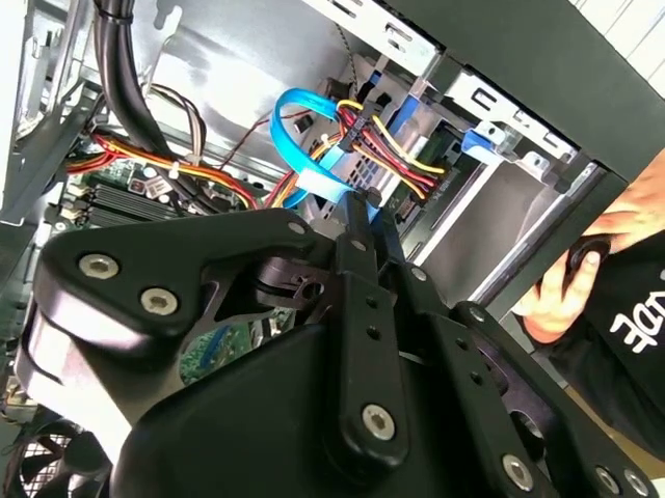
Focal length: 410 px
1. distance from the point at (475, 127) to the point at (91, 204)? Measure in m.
A straight line from the point at (475, 127) to the point at (91, 204) would be 0.275 m long.
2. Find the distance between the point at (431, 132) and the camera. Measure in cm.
The estimated depth of the point at (431, 132) from the camera is 19.8 cm.
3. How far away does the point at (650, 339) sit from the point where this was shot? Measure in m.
The point at (650, 339) is at a depth of 0.580 m.
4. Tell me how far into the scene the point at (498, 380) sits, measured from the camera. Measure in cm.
In this image, the depth of the point at (498, 380) is roughly 10.8 cm.
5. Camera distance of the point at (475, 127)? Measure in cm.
Seen from the camera, the point at (475, 127) lies at a depth of 18.8 cm.
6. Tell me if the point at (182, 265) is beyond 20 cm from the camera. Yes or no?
No
